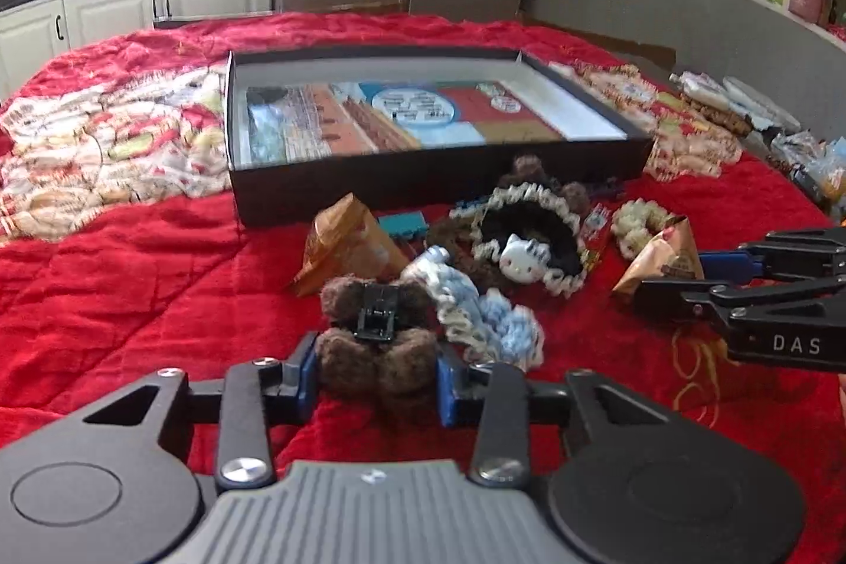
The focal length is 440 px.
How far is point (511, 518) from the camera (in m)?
0.05
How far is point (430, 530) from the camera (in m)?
0.05
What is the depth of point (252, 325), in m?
0.19
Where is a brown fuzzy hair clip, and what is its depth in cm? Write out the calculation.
Location: (394, 374)
Edges: (318, 337), (436, 348)
Apparent size = sqrt((436 - 318)**2 + (348 - 337)**2) = 119 px
Physical size ~ 3.7 cm
Depth = focal length * physical size / apparent size = 440 * 3.7 / 119 = 13.7 cm
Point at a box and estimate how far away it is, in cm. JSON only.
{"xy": [397, 127], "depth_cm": 34.0}
